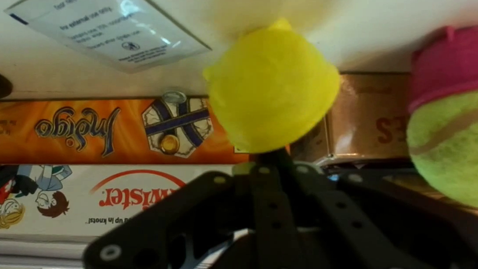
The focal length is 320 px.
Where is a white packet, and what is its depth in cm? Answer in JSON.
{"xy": [106, 28], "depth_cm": 15.2}
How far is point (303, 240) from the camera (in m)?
0.090
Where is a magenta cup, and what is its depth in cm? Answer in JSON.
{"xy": [450, 65], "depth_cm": 15.0}
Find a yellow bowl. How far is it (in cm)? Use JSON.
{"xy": [273, 89], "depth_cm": 14.2}
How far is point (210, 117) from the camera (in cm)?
23.8
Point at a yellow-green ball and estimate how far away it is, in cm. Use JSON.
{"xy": [452, 159], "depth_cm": 14.1}
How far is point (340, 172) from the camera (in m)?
0.236
